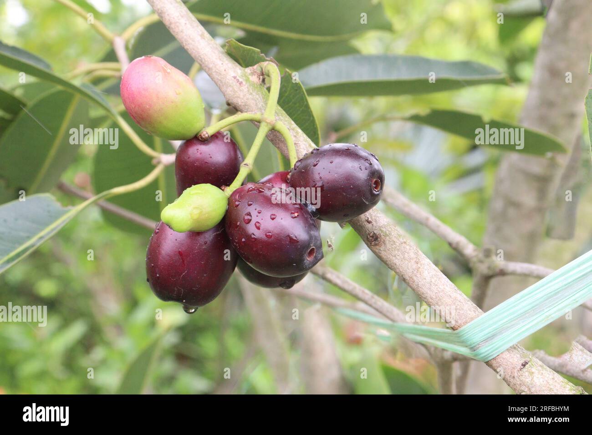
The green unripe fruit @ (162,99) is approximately 18 mm in width.
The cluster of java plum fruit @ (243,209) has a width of 60 mm.
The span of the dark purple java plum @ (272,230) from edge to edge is 19 mm.
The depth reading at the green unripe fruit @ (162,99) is 204 mm.
